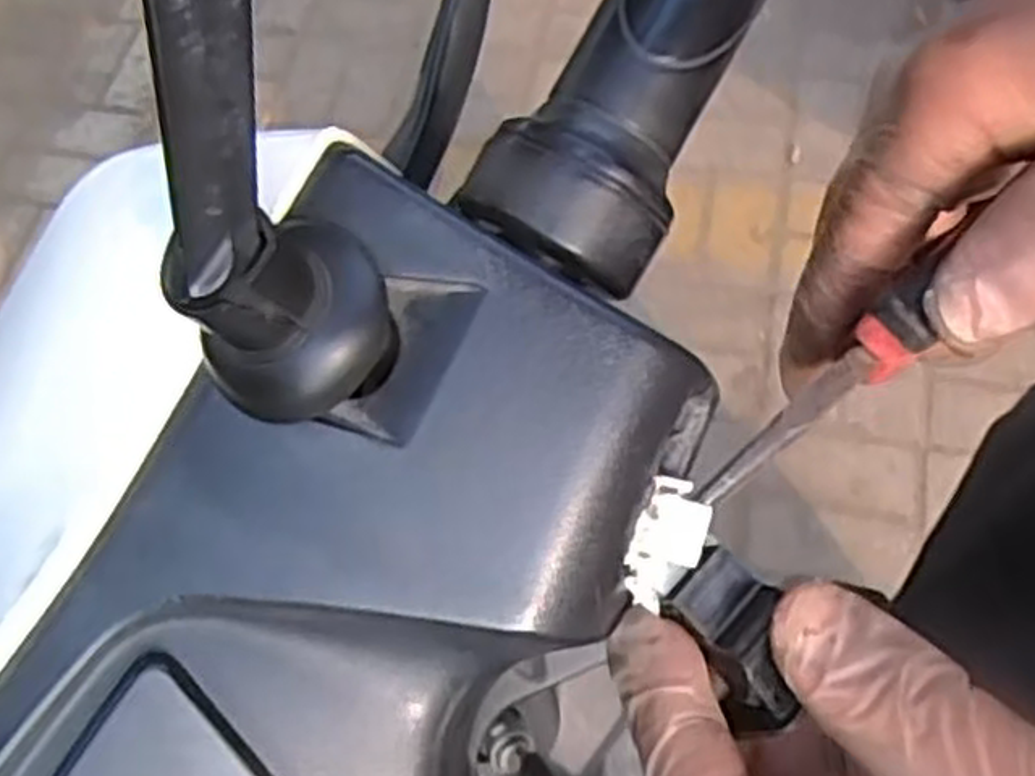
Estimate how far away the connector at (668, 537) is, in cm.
23.3
